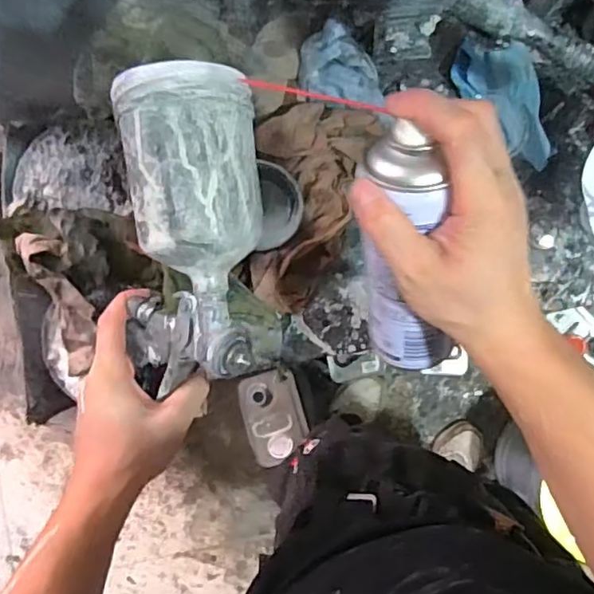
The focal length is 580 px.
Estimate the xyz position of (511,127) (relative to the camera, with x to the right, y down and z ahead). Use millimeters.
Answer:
(247, -191, 631)

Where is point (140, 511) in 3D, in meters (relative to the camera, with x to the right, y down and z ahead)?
(-0.336, 0.484, 1.364)

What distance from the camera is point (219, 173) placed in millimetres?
386

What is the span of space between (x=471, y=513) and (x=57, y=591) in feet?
1.016

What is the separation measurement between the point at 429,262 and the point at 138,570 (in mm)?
1299

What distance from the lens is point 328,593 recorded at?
15.08 inches

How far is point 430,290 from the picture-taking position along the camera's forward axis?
1.015 ft

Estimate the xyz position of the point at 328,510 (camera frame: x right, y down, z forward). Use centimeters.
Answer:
(3.1, 18.2, 49.3)

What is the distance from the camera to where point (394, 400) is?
133.4 centimetres

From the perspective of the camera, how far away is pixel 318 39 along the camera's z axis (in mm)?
638

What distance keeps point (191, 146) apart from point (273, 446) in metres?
0.763

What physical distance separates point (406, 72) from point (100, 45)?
34.3 centimetres

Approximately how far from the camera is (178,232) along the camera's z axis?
1.258 feet

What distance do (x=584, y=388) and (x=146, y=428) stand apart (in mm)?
295

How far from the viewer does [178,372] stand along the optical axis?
44.6cm

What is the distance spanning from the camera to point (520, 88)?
617 millimetres

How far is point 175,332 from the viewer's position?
0.439 metres
